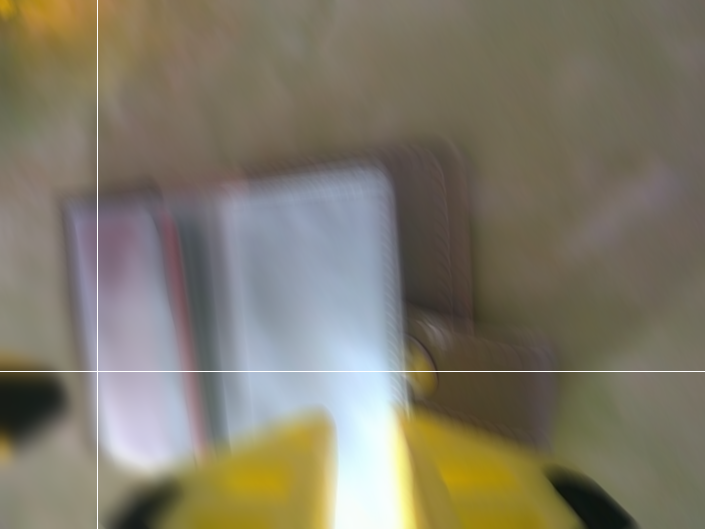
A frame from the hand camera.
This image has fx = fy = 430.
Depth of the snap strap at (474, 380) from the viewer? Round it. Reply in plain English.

9 centimetres or so.

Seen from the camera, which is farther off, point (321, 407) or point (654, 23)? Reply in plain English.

Point (321, 407) is the farther one.

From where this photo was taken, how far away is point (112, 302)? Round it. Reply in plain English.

It's about 15 centimetres away.

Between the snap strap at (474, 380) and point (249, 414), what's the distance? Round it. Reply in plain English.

It's about 7 centimetres.

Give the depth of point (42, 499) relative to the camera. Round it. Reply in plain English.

Around 23 centimetres.

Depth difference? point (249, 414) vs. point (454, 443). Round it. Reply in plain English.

That's about 5 centimetres.

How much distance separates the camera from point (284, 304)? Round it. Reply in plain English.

11 centimetres from the camera.

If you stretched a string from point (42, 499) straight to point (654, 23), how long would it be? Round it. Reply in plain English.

That's roughly 31 centimetres.

